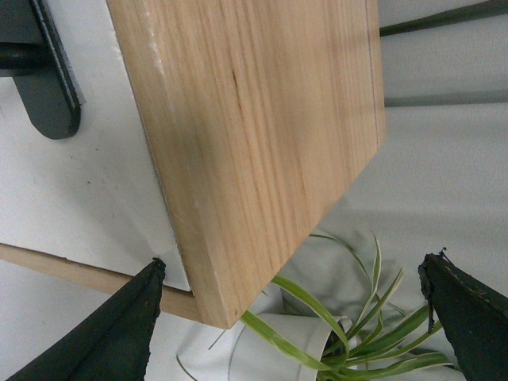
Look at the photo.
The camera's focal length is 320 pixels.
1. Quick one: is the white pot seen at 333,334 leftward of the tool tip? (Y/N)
N
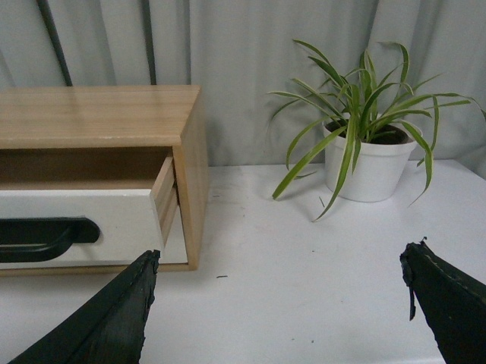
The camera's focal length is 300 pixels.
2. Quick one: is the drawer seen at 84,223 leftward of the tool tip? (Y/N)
Y
